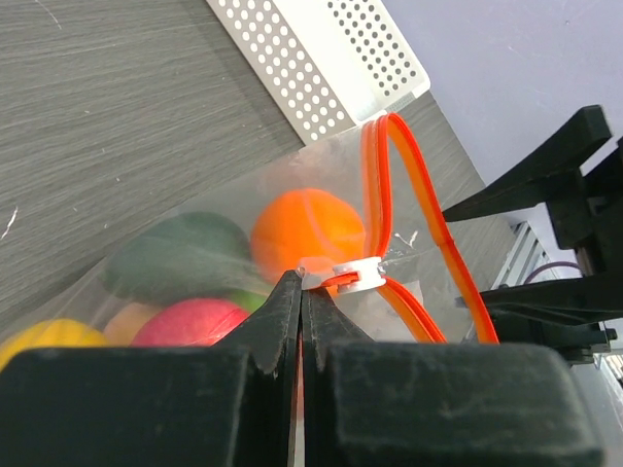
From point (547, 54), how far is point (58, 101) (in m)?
0.705

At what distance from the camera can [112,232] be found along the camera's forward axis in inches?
12.28

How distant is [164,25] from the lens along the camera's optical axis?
1.339ft

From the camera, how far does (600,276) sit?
215 millimetres

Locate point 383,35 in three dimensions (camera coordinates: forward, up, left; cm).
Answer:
(55.3, 27.2, -9.9)

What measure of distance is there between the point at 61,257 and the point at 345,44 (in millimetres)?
477

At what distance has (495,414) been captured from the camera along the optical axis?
0.032m

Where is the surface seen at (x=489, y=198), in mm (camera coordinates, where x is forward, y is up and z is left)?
(274, 24, -121)

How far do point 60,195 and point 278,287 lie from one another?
24.9 cm

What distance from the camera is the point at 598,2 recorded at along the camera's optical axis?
1.956ft

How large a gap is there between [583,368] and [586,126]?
2.328 ft

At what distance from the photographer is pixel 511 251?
2.383 ft

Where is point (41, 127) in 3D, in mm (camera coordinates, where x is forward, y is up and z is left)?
(304, 82, 208)

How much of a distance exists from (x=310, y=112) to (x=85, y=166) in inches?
9.23

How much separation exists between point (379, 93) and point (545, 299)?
0.435 metres

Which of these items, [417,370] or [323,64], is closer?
[417,370]

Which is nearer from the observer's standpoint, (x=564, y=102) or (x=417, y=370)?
(x=417, y=370)

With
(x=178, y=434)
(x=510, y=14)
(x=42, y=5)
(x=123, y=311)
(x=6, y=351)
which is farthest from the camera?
(x=510, y=14)

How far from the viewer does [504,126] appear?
0.745 meters

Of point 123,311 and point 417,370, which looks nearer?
point 417,370

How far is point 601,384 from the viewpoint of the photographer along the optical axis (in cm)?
77.5

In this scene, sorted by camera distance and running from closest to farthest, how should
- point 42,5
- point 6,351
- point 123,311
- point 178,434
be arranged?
1. point 178,434
2. point 6,351
3. point 123,311
4. point 42,5

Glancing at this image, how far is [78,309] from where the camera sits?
28.0cm
